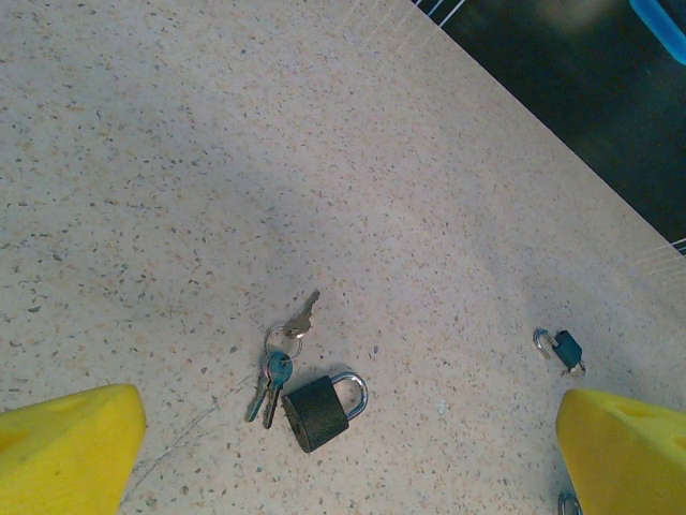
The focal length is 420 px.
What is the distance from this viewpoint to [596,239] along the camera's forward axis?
51.1cm

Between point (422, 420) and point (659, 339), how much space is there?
1.338 feet

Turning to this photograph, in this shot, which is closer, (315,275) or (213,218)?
(213,218)

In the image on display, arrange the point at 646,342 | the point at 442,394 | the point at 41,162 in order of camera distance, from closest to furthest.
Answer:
the point at 41,162 < the point at 442,394 < the point at 646,342

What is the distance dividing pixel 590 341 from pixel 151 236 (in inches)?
16.35

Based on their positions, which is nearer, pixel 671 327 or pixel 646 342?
pixel 646 342

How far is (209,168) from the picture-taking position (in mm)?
256

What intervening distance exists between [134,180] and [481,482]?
292 millimetres

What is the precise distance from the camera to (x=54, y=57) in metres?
0.229

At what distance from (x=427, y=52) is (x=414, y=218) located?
22.4cm

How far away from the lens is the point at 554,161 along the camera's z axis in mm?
528

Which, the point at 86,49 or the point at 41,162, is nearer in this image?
the point at 41,162

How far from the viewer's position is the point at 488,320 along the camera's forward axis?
1.134 feet

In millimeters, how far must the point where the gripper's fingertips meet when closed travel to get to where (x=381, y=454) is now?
178

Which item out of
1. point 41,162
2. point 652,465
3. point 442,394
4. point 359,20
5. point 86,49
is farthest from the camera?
point 359,20

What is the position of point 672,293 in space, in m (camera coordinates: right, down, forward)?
(0.464, 0.051, 0.581)

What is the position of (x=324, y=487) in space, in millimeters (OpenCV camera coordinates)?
(-10, 124, 224)

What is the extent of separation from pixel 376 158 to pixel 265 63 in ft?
0.368

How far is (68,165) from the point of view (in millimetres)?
213

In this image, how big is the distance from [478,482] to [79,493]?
27.2cm

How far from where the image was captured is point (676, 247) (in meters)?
0.654

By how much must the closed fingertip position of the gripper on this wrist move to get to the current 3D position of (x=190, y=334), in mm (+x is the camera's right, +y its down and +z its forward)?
(-80, 6, 123)

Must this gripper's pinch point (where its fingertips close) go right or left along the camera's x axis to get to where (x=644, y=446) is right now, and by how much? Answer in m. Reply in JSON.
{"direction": "right", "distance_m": 0.048}

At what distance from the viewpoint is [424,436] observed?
271mm

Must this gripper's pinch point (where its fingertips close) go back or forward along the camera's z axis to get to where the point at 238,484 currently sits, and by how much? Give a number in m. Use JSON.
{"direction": "forward", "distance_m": 0.109}

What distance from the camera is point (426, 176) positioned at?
371 mm

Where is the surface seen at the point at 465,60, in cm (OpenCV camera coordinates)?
(14.7, -23.4, 49.5)
